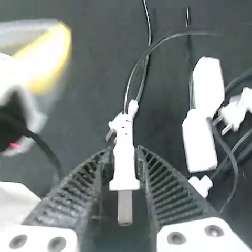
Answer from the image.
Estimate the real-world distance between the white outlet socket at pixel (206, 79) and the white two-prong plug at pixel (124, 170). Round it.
roughly 16 centimetres

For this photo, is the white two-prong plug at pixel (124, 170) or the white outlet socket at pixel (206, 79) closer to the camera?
The nearer one is the white two-prong plug.

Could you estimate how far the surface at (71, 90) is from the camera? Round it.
Roughly 29 centimetres.

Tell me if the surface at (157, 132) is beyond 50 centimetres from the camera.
no

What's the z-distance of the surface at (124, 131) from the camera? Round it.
About 14 centimetres.

